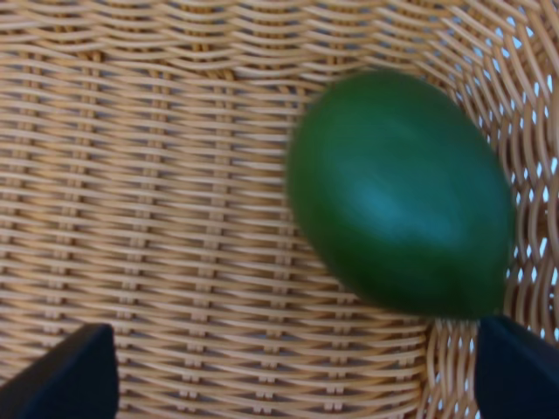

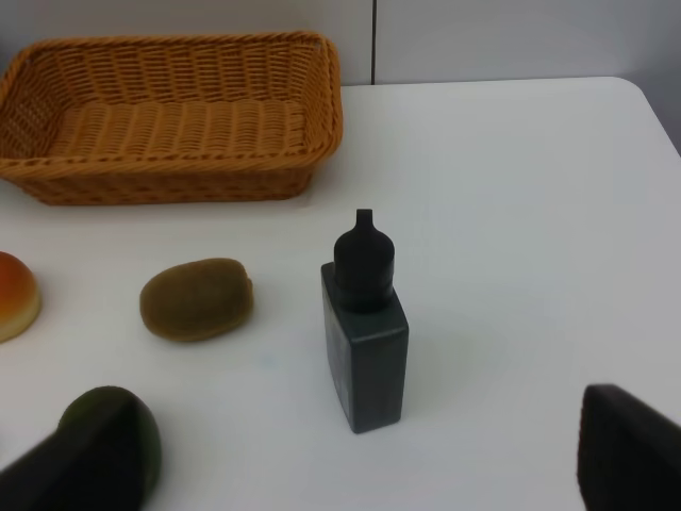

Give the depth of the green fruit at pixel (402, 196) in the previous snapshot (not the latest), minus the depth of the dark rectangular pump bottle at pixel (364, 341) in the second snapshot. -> -19.2cm
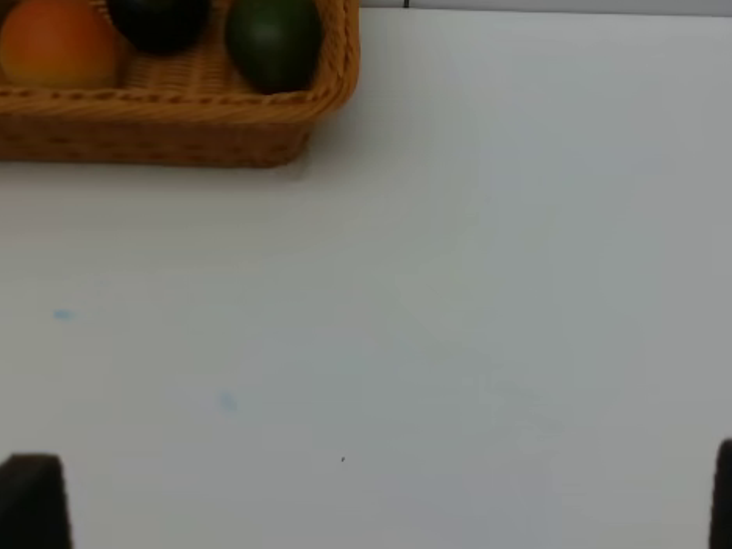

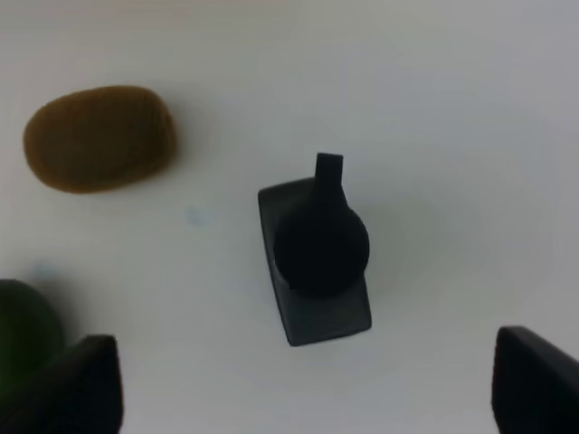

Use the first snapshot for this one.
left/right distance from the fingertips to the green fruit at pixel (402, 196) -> 2.8cm right
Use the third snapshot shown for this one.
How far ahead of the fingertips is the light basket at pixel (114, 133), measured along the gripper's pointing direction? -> ~40.6cm
